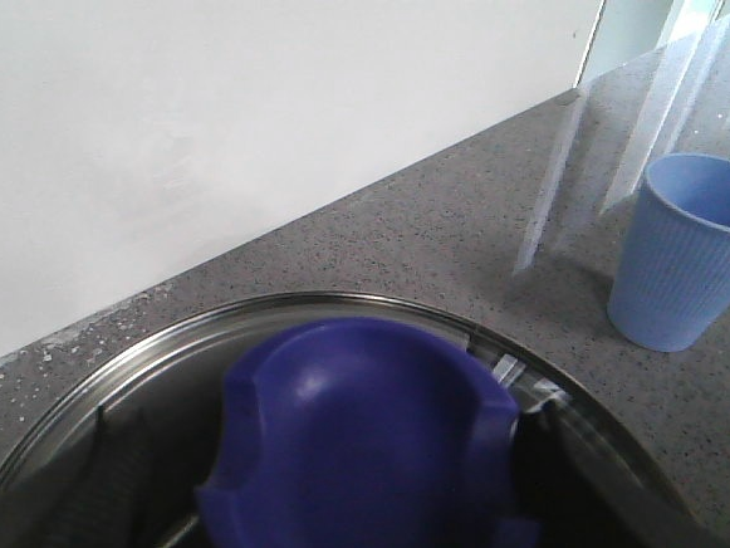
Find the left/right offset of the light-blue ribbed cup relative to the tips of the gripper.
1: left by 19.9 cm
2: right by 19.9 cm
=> 2
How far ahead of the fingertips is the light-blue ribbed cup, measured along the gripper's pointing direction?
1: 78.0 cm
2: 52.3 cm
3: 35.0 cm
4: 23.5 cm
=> 4
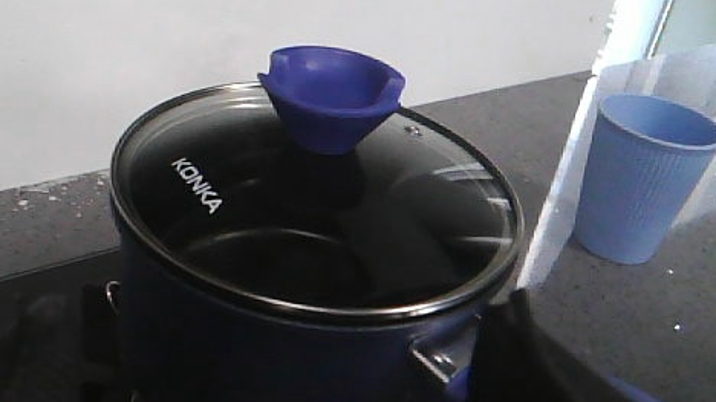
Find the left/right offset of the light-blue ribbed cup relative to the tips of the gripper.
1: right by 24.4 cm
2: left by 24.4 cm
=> 1
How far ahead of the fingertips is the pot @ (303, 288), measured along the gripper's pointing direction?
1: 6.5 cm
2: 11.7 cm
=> 2
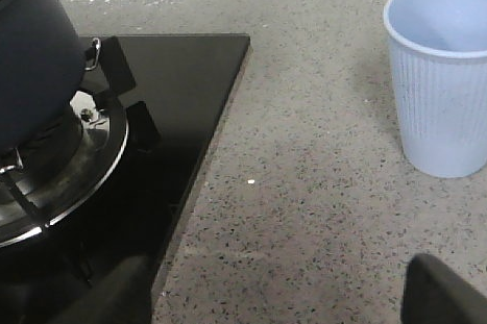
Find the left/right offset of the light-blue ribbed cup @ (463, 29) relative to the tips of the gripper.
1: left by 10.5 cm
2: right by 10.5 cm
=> 2
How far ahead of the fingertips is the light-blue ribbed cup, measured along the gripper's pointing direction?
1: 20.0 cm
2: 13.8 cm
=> 1
